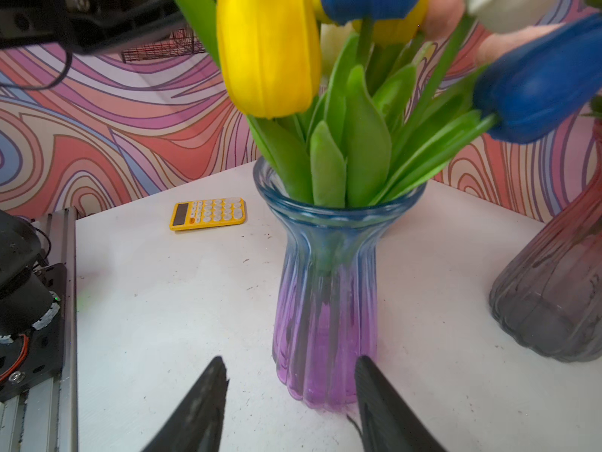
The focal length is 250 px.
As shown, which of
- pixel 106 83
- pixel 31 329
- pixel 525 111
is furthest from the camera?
pixel 106 83

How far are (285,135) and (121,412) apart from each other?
310 mm

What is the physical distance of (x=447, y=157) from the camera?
0.393ft

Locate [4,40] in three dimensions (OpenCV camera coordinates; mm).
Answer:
(-131, -76, 104)

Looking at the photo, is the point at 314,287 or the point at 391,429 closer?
the point at 391,429

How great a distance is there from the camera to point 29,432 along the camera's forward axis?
23.3 centimetres

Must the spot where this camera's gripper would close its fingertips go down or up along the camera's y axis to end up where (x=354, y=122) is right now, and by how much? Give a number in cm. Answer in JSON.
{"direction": "up", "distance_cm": 8.7}

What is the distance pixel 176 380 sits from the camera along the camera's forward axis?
270mm

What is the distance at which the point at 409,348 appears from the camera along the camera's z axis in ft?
0.98

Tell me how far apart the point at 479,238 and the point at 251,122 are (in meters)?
0.48

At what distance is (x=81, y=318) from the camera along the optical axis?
0.33 m

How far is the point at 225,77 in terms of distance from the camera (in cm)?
8.7

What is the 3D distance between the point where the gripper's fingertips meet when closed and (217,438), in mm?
31

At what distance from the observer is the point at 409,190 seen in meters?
0.13

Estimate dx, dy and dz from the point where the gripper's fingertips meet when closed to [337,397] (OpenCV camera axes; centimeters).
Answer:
(3.7, 9.7, 14.0)

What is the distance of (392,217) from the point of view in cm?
12.8

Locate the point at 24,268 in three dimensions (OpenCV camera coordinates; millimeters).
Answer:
(-338, 48, 291)

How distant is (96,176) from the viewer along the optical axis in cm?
55.2

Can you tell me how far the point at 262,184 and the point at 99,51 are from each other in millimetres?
109

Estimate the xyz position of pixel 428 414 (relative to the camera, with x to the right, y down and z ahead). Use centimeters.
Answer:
(12.2, 16.9, 24.9)

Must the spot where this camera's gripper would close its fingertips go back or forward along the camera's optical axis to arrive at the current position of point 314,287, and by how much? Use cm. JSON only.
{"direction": "forward", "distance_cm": 8.2}

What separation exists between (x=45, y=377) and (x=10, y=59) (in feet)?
1.61

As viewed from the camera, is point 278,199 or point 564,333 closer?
point 278,199

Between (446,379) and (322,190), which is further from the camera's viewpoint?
(446,379)

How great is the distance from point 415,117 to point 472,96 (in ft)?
0.08

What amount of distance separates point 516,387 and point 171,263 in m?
0.47

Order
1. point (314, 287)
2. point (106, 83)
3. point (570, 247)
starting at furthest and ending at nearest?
point (106, 83) > point (570, 247) > point (314, 287)
